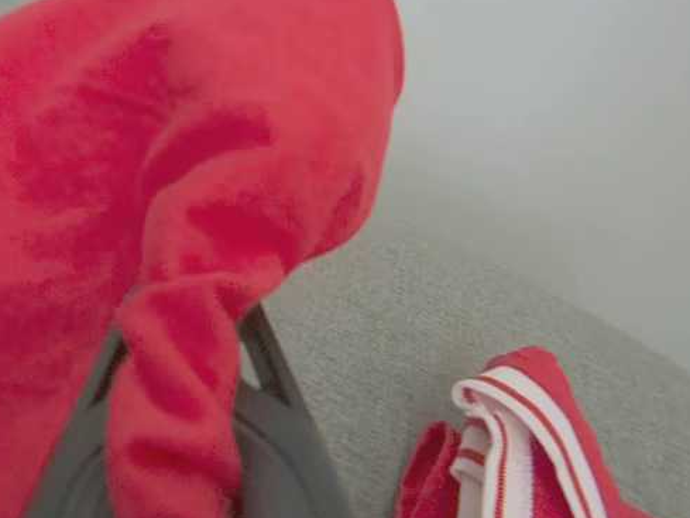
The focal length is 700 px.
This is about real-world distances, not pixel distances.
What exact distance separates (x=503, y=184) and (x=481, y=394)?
22.2 cm

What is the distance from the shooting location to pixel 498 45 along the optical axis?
0.36 meters

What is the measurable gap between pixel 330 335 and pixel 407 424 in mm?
39

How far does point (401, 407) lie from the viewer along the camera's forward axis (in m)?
0.24

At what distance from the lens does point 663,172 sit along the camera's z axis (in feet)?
1.29

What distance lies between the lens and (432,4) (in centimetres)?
35.2

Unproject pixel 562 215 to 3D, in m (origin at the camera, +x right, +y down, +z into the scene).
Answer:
(0.122, -0.025, 0.428)

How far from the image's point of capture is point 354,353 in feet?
0.79

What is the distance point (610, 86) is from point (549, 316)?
12.6cm

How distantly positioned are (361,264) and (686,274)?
0.830 feet

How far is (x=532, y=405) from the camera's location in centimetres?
21.5

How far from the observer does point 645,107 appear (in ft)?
1.21

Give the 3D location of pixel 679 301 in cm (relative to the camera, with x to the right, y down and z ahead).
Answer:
(19.7, 2.6, 45.5)

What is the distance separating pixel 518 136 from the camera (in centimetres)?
39.6

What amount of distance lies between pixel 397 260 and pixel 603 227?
193mm

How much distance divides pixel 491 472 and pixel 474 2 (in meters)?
0.23

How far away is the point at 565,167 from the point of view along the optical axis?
15.89 inches

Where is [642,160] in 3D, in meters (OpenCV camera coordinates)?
(0.151, -0.051, 0.392)
